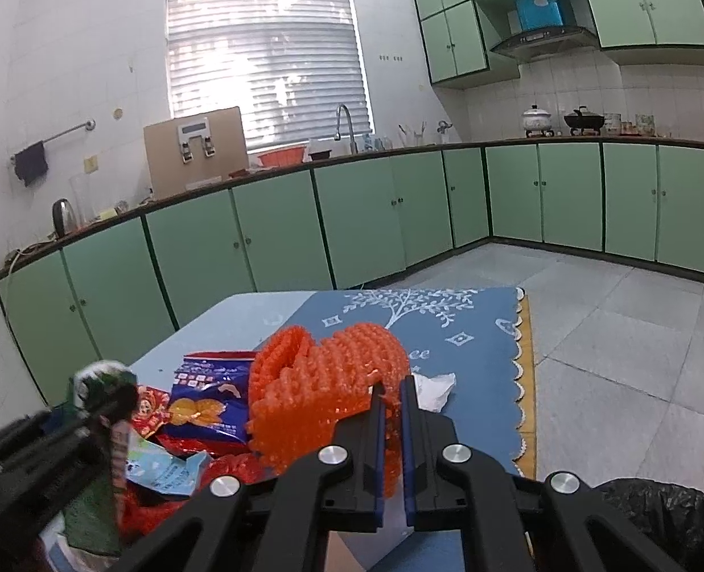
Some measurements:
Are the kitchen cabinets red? No, they aren't.
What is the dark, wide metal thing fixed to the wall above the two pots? It is a range hood.
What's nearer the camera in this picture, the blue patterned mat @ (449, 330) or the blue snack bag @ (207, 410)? the blue snack bag
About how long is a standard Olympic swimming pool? An Olympic swimming pool is 50 metres long.
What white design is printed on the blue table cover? A leafy tree branch.
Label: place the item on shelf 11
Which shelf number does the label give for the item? The label gives shelf 11.
